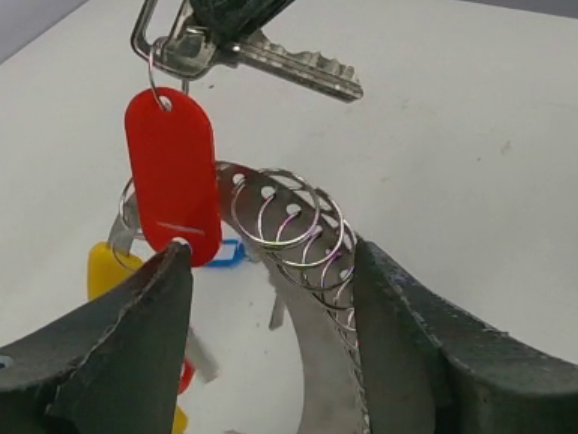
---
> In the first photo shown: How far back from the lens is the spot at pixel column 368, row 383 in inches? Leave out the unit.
5.0
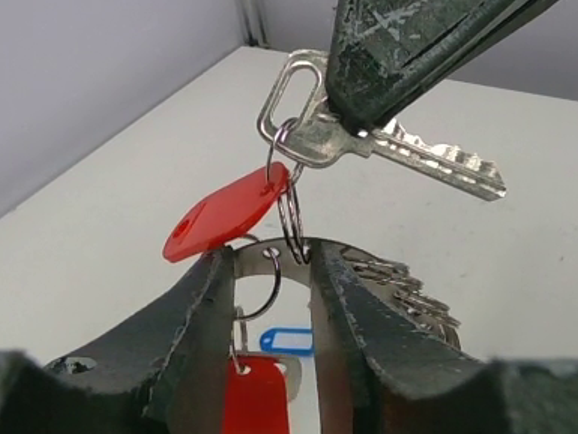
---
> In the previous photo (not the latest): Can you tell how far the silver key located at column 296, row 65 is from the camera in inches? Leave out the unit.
5.1
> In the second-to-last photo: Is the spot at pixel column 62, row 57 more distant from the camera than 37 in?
No.
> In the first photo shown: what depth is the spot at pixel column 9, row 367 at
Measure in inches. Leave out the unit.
2.8
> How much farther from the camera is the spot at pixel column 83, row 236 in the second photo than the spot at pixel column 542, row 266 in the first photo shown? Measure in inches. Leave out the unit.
7.6
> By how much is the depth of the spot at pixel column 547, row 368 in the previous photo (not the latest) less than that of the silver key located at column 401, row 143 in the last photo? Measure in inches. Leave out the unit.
2.4
